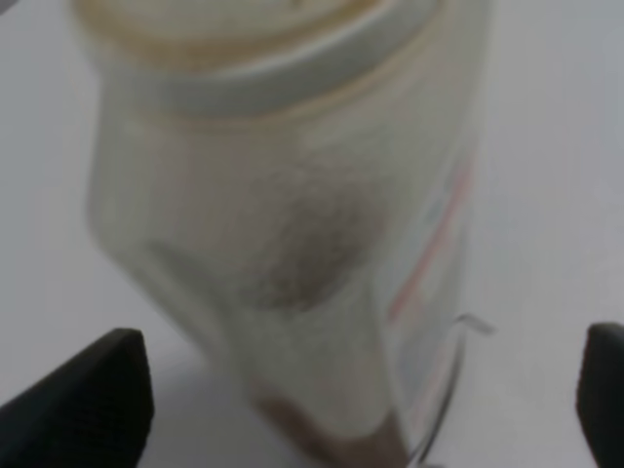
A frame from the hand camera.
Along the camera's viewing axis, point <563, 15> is 22 centimeters out.
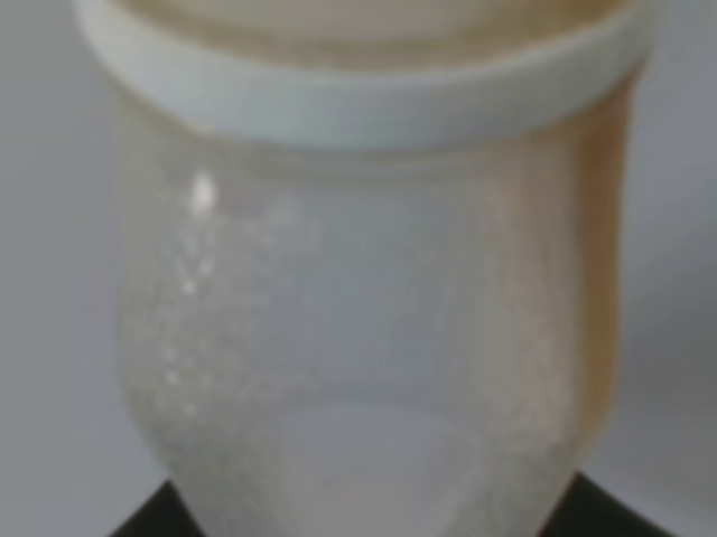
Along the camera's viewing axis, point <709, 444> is 21 centimeters out.
